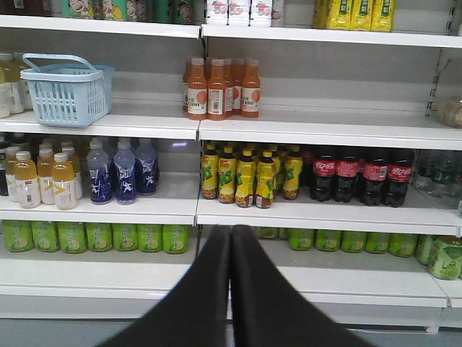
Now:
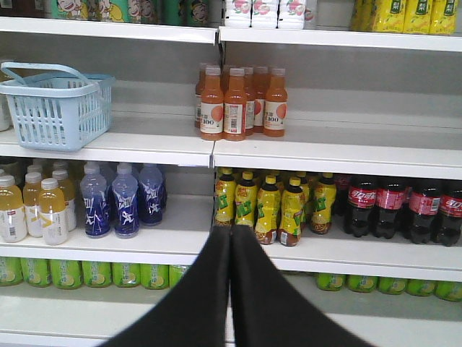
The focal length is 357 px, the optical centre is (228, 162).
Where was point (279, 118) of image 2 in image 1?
[253, 102]
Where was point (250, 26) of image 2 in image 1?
[228, 24]
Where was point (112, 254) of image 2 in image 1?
[115, 216]
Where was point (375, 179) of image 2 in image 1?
[334, 152]
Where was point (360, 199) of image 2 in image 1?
[322, 169]
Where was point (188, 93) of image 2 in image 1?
[176, 82]
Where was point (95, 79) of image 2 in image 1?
[98, 69]
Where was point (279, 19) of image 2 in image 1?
[250, 19]
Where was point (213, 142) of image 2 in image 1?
[198, 121]
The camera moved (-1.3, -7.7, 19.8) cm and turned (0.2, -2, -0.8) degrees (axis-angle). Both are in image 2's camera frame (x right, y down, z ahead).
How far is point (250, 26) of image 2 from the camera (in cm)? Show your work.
In image 1: (228, 24)
Lens distortion: small
With the camera's turn undone = (228, 24) rotated by (-0.2, 2, 0.8) degrees = (242, 25)
Shift in x = 242 − 250 = -8 px, too small to triangulate
Depth by eye ≈ 88.4 cm
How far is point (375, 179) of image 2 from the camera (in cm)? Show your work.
In image 1: (334, 152)
Lens distortion: small
With the camera's turn undone = (334, 152) rotated by (-0.2, 2, 0.8) degrees = (348, 155)
Shift in x = 348 − 375 = -27 px
Pixels from centre = 348 − 228 = 120 px
Depth = (focal length × move right − pixels from centre × move ahead) ÷ shift = (357 × (-1.3) − 120 × 19.8) ÷ (-27) = (-464.1 − 2376) ÷ (-27) = -2840.1 ÷ (-27) = 105.2 cm
